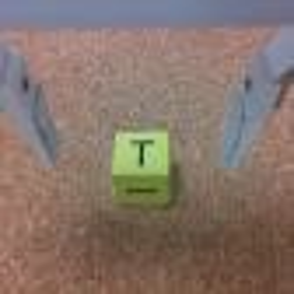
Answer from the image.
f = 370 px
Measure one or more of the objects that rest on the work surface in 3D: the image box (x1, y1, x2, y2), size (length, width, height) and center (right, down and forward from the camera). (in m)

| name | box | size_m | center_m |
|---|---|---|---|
| yellow-green letter cube | [112, 130, 172, 206] | [0.035, 0.033, 0.033] | [-0.002, 0.015, 0.237] |

